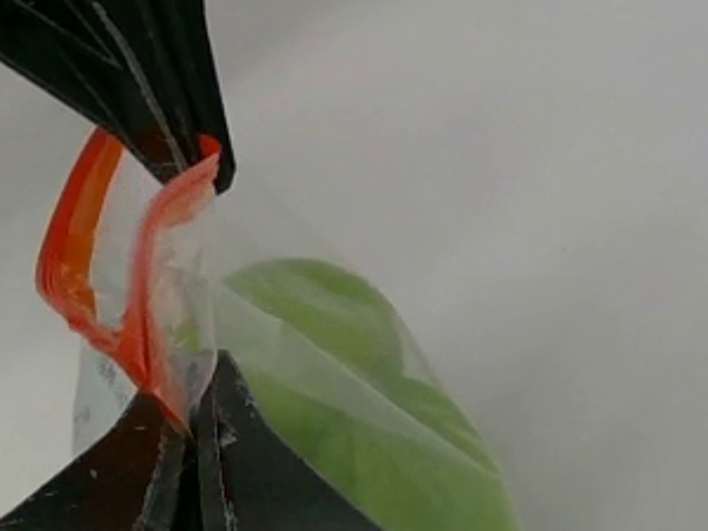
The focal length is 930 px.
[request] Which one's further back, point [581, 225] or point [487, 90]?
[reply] Point [487, 90]
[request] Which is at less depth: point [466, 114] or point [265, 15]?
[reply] Point [466, 114]
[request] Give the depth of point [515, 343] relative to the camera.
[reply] 0.454 meters
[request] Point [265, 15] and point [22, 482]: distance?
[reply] 0.379 meters
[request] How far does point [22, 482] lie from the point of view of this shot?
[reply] 0.422 meters
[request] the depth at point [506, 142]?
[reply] 0.547 meters
